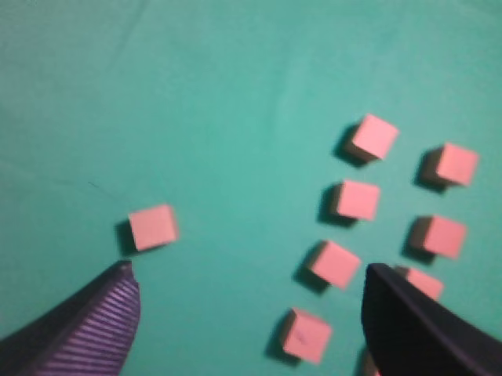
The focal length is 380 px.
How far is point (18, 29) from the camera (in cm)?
35.5
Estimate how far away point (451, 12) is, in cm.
38.7
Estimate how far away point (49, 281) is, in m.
0.324
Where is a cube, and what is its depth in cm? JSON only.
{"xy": [154, 226], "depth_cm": 31.2}
